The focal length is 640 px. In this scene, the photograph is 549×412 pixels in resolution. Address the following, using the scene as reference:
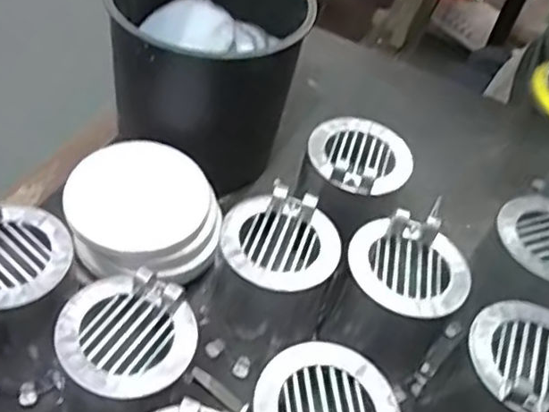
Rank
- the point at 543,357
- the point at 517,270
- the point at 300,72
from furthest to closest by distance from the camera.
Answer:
the point at 300,72, the point at 517,270, the point at 543,357

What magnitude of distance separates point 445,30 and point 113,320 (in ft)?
6.856

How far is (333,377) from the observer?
404 mm

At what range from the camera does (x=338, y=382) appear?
403mm

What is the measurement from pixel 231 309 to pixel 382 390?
13.1 centimetres

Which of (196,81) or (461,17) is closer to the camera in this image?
(196,81)

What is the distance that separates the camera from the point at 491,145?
0.777m

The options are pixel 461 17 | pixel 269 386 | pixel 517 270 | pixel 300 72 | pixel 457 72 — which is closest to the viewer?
pixel 269 386

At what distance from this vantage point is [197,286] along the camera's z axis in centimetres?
55.8

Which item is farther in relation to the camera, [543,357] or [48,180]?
[48,180]

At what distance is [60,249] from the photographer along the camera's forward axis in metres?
0.428

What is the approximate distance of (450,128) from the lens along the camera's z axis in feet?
2.569

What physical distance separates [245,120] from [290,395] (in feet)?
0.937

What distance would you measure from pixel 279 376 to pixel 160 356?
75mm

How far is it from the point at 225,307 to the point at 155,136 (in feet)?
0.654

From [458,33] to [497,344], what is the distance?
1.986 m

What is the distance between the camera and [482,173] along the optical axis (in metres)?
0.735

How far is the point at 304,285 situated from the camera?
1.487 ft

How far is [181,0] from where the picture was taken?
2.096 feet

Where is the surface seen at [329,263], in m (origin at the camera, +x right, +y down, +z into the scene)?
(0.039, 0.041, 0.470)

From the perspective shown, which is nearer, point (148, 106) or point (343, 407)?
point (343, 407)

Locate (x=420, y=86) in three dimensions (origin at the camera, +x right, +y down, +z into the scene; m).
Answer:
(0.183, -0.152, 0.836)

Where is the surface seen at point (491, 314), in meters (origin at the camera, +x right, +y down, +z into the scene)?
(0.150, 0.075, 0.463)
